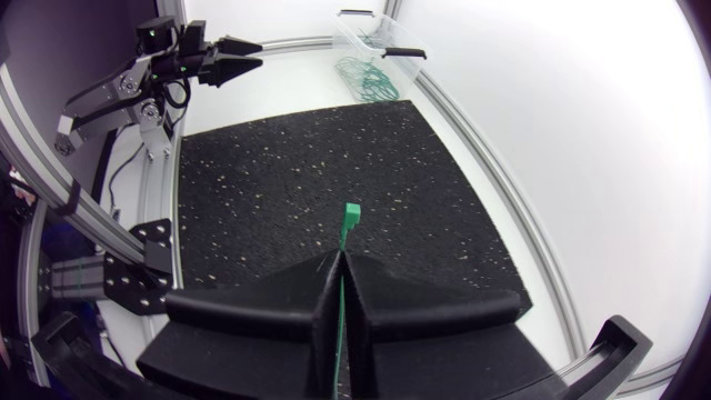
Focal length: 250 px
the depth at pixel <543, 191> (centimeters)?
43.8 cm.

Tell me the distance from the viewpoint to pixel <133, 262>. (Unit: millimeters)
242 mm.

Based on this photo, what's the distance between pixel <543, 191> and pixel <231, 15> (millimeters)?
989 mm.

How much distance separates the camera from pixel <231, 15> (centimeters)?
60.2 cm.

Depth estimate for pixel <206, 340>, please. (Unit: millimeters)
33 mm.

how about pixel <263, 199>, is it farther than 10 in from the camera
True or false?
True.

